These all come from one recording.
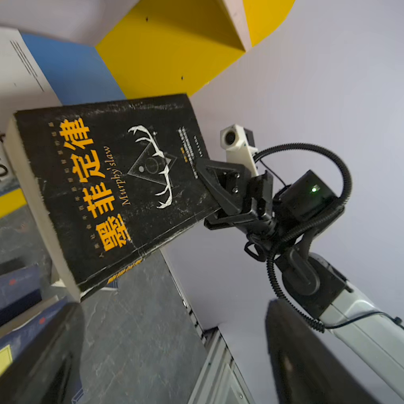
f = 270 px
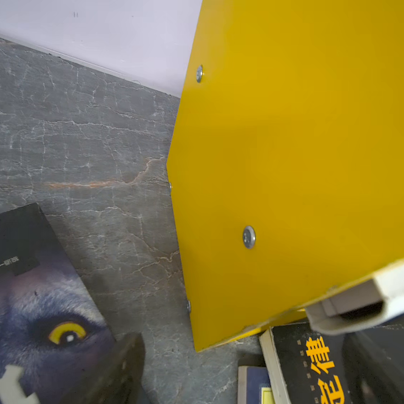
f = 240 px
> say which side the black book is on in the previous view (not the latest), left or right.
Left
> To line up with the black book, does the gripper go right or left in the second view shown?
Right
